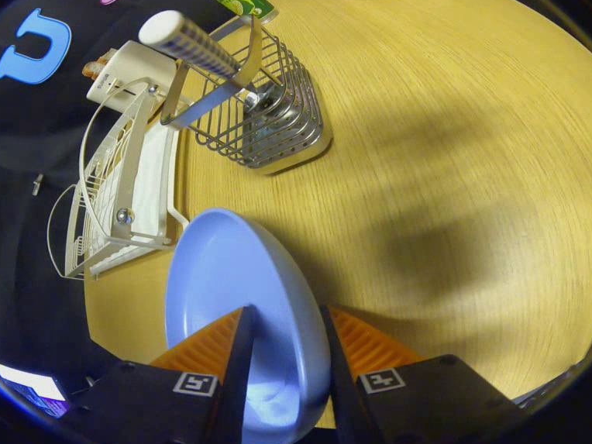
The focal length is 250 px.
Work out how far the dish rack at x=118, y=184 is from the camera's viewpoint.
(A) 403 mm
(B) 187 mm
(B)
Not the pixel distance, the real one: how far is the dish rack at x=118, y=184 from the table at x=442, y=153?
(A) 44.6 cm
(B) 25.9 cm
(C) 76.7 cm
(B)
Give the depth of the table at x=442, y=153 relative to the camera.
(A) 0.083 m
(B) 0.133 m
(B)
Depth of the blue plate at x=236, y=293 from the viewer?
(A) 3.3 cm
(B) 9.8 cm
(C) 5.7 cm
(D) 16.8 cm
(D)
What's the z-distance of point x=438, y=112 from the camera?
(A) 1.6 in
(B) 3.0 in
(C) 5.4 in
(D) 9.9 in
(C)
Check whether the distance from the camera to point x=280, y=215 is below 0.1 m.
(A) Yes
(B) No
(B)
